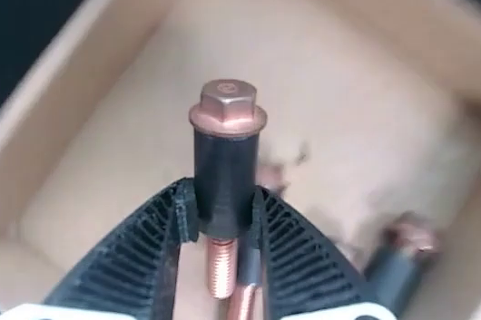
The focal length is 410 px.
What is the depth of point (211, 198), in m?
0.12
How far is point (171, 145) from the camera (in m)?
0.16
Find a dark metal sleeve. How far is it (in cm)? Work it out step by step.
Position in the image: (226, 161)
Endpoints: (194, 183), (254, 187)
Size in pixels = √((254 - 194)² + (187 - 183)²) = 60 px
True size ≈ 1.8 cm
Depth = focal length × true size / size in pixels = 410 × 1.8 / 60 = 12.3 cm
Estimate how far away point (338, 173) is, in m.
0.16
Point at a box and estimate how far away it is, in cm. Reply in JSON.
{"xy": [385, 73], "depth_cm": 16.5}
